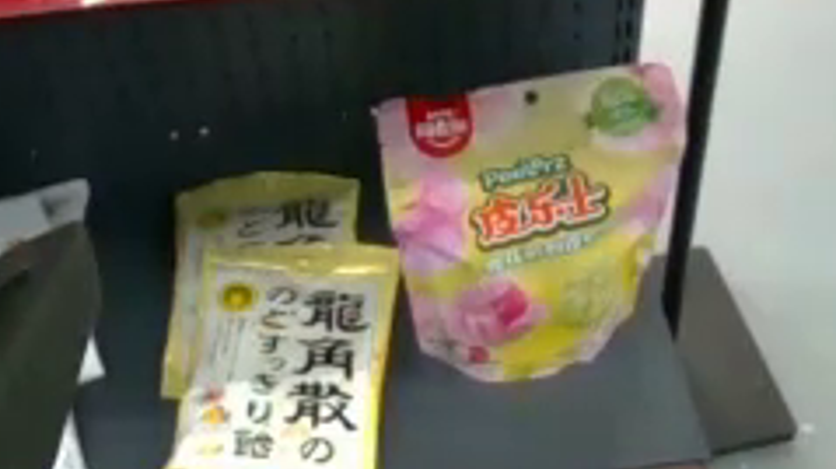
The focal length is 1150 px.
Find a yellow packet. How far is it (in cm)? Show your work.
Location: (281, 407)
Edges: (194, 360), (381, 383)
Apparent size = sqrt((381 - 194)^2 + (383 - 360)^2) = 188 px
Physical size ≈ 12.2 cm
Depth = focal length * physical size / apparent size = 1150 * 12.2 / 188 = 74.6 cm
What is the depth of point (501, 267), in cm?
68.5
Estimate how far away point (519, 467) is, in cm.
70.8
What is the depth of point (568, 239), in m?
0.681
